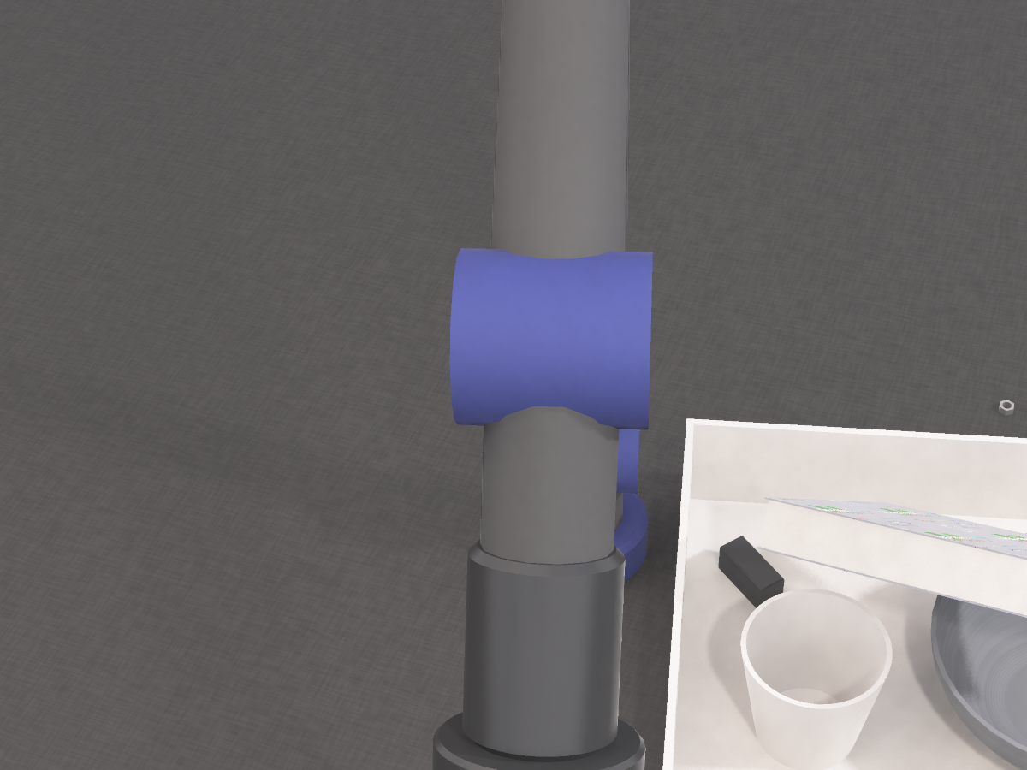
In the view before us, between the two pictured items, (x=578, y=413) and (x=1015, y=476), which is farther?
(x=1015, y=476)

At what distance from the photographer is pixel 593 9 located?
63.5 cm

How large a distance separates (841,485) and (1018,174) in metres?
0.404

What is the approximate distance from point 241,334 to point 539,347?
842 millimetres

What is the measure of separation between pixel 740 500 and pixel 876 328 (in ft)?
0.676

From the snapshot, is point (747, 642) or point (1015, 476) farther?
point (1015, 476)

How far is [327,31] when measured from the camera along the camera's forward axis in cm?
168.4

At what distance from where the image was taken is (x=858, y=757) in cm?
111.2

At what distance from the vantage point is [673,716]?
1050mm

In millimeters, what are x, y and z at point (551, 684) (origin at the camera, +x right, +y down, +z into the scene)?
(12, 97, 606)

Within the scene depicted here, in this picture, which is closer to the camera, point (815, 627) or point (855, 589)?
point (815, 627)

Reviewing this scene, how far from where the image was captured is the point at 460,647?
1184 millimetres

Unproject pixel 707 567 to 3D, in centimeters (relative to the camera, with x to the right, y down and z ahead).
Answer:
(12.6, 11.9, 122.0)

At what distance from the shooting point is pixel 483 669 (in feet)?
2.016

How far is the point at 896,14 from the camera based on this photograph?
1672 millimetres

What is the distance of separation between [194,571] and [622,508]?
0.939 feet

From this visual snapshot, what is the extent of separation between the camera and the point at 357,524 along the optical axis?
4.134ft

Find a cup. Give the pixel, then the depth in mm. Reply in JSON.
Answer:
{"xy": [813, 668], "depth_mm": 1134}
